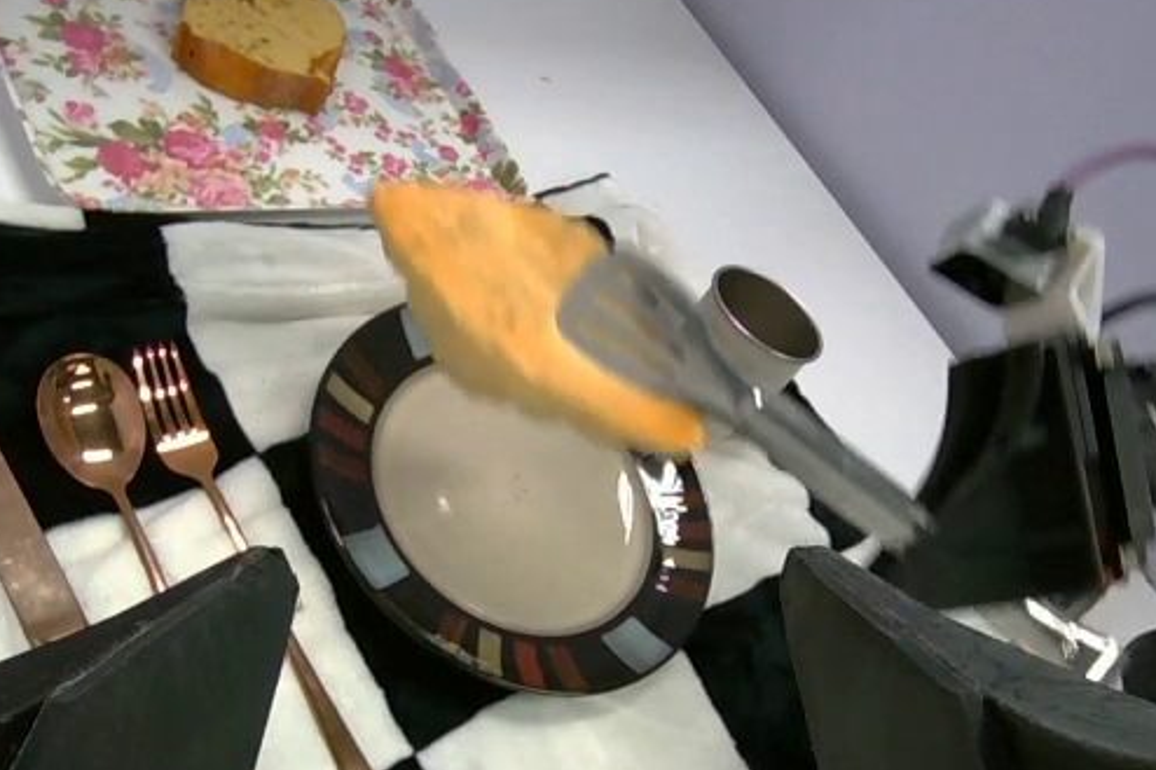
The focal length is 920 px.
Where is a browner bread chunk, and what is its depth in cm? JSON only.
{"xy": [258, 31], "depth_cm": 53.5}
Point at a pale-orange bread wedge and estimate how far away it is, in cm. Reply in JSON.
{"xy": [504, 312], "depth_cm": 34.4}
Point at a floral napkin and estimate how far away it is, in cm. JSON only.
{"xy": [94, 127], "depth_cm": 46.5}
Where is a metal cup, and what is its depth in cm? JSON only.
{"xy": [764, 321], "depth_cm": 55.6}
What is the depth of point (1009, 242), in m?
0.369
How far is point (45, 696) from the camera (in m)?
0.085
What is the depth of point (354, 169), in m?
0.550
